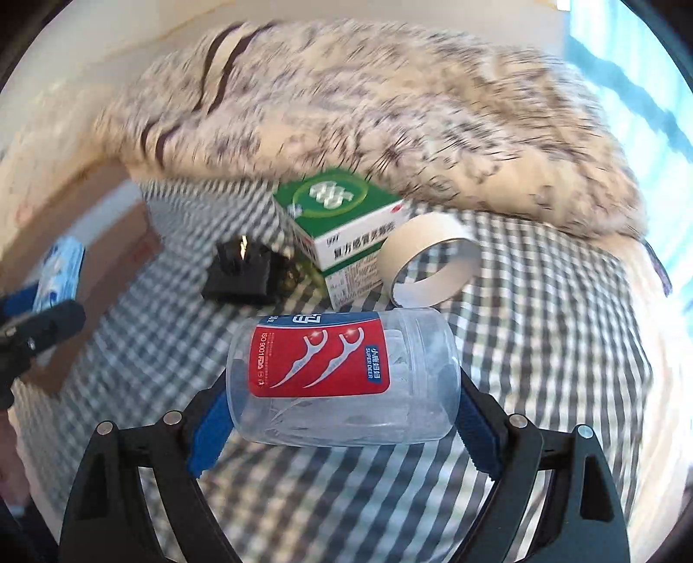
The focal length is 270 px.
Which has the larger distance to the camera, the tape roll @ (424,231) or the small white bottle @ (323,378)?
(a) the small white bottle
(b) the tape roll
(b)
